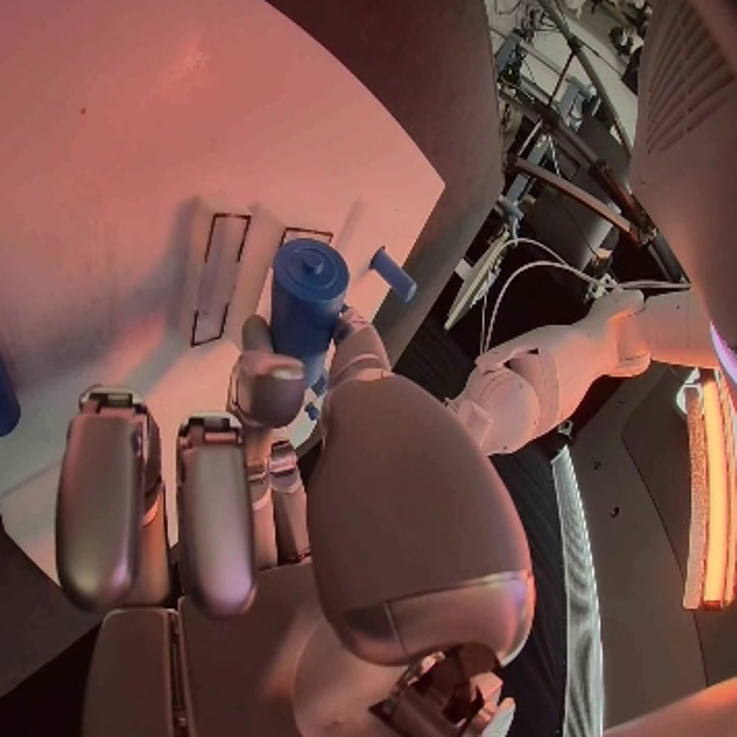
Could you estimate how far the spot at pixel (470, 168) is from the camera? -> About 34cm.
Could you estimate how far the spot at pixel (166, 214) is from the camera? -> About 8cm.
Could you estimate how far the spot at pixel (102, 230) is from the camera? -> About 6cm.
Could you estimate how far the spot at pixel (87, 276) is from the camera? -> About 6cm.
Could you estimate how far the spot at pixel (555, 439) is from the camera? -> About 277cm.
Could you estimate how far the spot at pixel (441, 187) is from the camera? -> About 30cm.
